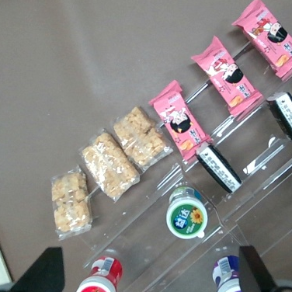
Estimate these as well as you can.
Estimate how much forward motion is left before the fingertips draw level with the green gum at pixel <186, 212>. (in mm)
238
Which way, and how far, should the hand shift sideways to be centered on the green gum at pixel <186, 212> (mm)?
right by 27
